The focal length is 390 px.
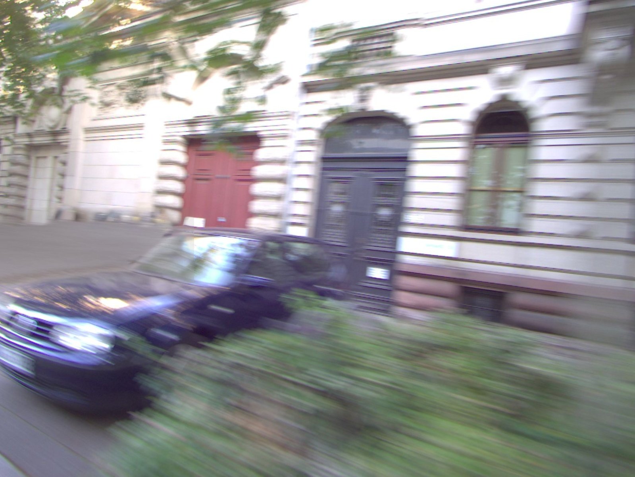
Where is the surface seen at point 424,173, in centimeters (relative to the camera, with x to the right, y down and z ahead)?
(204, -118, 761)

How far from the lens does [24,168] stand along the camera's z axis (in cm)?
1489

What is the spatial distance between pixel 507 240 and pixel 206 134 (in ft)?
17.9

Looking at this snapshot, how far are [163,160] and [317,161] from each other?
4709 millimetres

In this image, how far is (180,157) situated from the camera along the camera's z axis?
425 inches

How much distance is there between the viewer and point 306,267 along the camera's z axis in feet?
15.7

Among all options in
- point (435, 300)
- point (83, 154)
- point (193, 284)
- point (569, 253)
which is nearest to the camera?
point (193, 284)

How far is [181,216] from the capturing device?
1096 cm

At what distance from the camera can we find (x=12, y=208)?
1475cm

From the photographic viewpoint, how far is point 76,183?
41.7ft

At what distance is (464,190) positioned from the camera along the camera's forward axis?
7526 millimetres

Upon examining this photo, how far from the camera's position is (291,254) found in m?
4.33

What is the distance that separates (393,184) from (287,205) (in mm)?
2329

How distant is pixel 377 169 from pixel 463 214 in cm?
195

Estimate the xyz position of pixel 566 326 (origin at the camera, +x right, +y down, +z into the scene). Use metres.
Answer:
(3.90, 1.33, 6.28)

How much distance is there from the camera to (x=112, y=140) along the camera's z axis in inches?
477

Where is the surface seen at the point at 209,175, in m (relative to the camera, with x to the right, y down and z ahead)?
(-2.95, -1.65, 10.58)

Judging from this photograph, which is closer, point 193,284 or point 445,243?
point 193,284

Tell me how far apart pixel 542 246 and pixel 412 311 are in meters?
2.39

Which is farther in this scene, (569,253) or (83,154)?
(83,154)

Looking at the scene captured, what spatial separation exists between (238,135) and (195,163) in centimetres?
744

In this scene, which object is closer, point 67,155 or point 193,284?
point 193,284

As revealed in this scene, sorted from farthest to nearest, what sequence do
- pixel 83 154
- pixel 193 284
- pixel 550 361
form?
1. pixel 83 154
2. pixel 550 361
3. pixel 193 284
